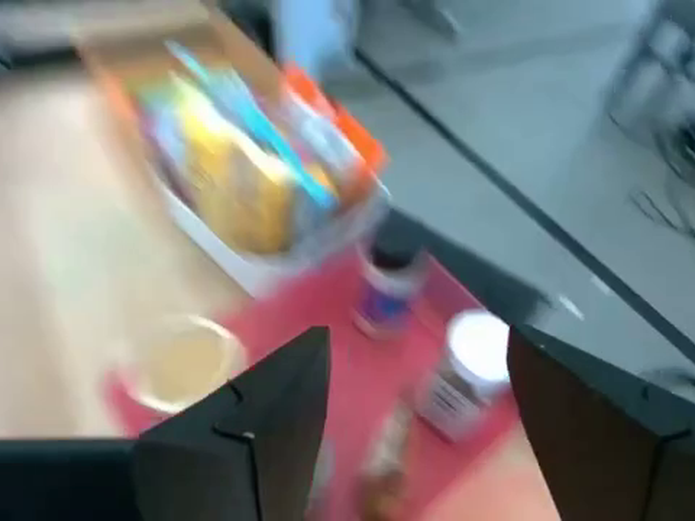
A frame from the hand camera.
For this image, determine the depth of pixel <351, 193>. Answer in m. 0.384 m or so.
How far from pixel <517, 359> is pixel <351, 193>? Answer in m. approx 0.297 m
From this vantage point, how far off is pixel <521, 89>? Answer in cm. 236.4 cm.
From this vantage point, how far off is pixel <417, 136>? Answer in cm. Looks like 199.7 cm.
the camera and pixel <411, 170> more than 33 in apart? Yes
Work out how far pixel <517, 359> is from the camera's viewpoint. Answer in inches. Looks like 3.9 in.
